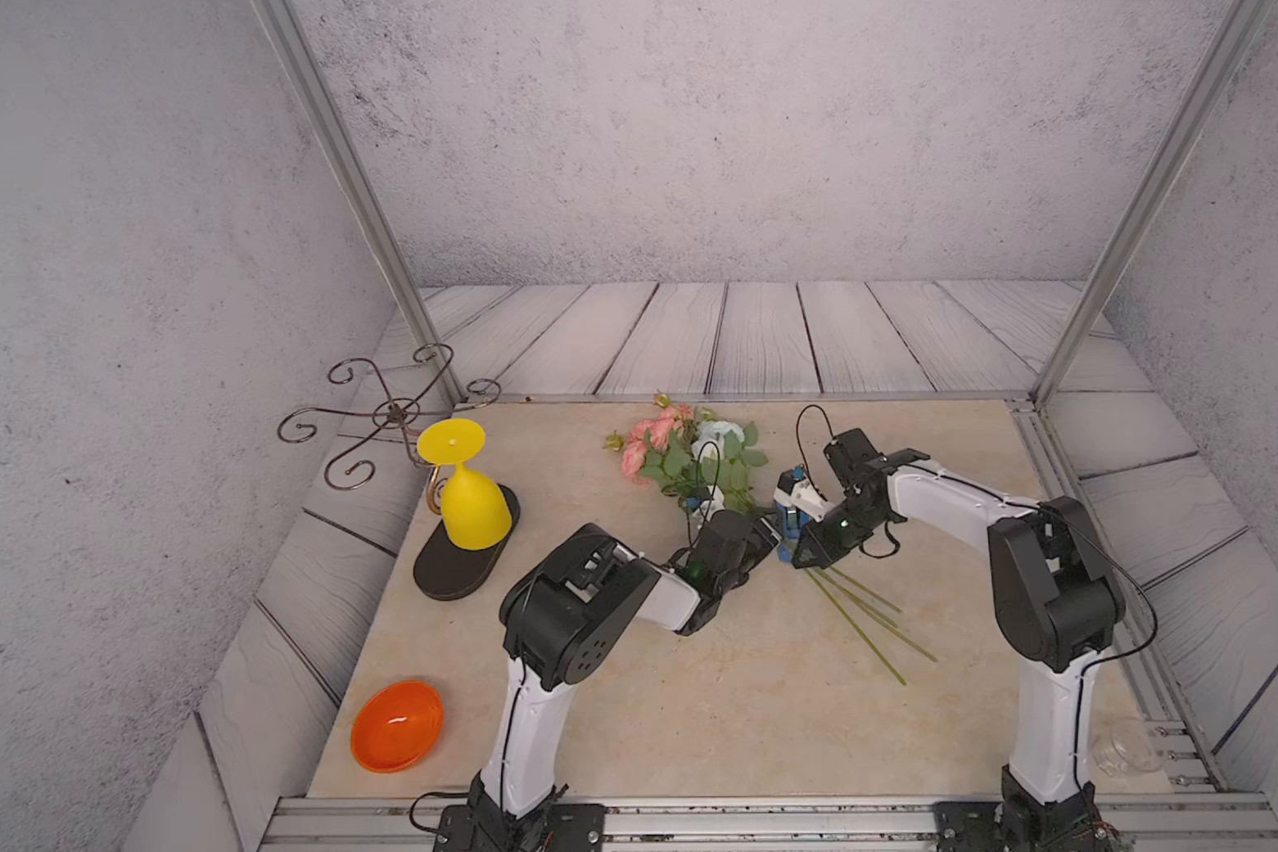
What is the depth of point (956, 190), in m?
0.957
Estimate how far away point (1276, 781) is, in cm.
75.9
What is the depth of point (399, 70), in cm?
82.7
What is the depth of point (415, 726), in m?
0.809
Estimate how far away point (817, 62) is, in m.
0.827
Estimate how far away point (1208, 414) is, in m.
0.858
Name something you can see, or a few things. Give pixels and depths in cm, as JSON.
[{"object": "orange plastic bowl", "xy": [397, 725], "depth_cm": 81.7}, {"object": "black oval tray", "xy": [439, 568], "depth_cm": 97.3}, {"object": "yellow plastic goblet", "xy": [477, 519], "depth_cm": 78.3}, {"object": "aluminium rail front frame", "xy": [1187, 840], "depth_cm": 75.5}, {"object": "clear plastic cup", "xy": [1133, 746], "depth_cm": 81.2}, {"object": "curly metal wire stand", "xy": [433, 360], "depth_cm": 117.6}]
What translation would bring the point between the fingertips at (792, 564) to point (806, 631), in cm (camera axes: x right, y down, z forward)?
1.9, 9.9, -1.3
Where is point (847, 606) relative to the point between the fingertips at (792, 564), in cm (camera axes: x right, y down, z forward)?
7.3, 5.0, -5.2
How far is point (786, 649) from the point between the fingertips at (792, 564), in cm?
12.4
